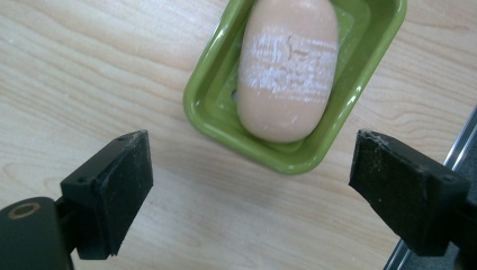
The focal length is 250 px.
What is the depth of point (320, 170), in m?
0.189
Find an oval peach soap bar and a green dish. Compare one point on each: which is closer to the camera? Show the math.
Oval peach soap bar: pixel (288, 55), depth ≈ 13.1 cm
Green dish: pixel (370, 18), depth ≈ 15.2 cm
Compare the depths: 13.1 < 15.2
Closer: oval peach soap bar
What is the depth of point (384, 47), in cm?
13.6
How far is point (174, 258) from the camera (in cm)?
19.6
